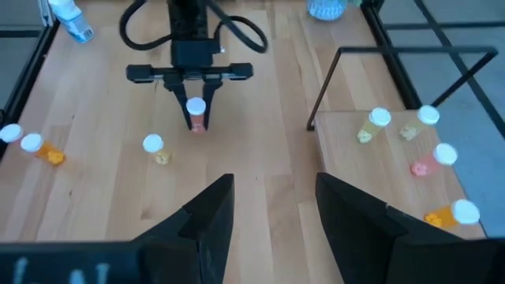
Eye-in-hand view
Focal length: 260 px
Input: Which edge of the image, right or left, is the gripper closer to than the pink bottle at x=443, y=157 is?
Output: Left
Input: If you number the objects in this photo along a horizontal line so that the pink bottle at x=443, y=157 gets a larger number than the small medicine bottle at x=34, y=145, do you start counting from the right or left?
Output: Left
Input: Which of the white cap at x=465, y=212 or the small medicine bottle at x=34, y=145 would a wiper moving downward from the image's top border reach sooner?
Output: The small medicine bottle
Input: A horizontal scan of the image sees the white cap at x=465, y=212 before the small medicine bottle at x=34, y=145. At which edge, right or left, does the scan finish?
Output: Left
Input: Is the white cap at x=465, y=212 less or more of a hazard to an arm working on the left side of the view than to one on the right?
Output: Less
